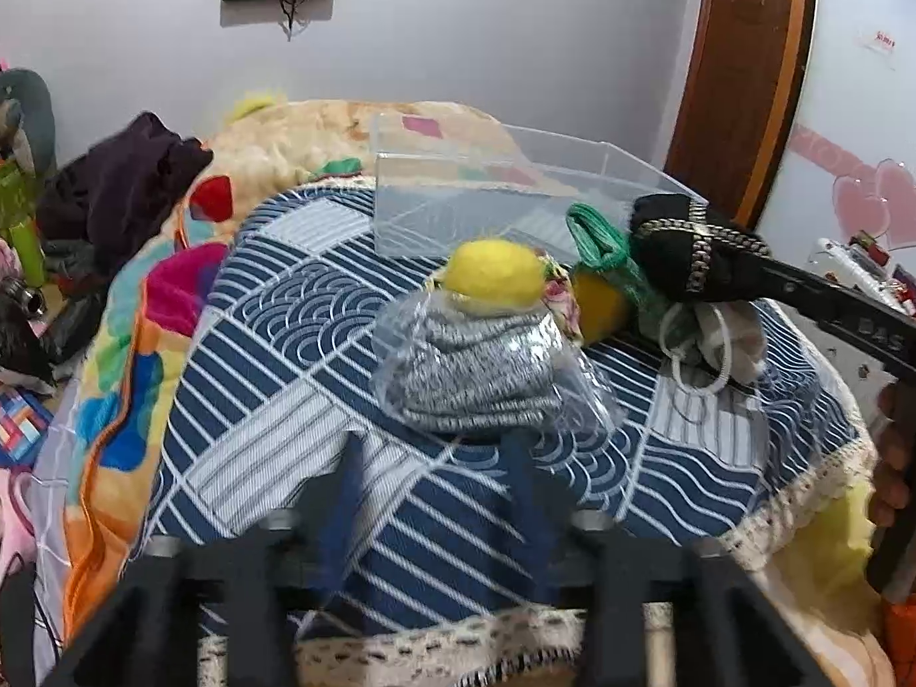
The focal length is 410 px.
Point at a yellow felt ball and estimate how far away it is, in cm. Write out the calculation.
Pixel: (490, 270)
Edge pixels: (447, 262), (544, 281)
Size in the image = sqrt((544 - 447)**2 + (281 - 262)**2) = 99 px
Actual size ~ 4.7 cm
Depth = focal length * actual size / size in the image = 410 * 4.7 / 99 = 19.5 cm
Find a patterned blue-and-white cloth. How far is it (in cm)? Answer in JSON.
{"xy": [275, 379], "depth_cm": 18.0}
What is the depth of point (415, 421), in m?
0.162
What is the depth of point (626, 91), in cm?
172.2
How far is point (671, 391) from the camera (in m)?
0.201
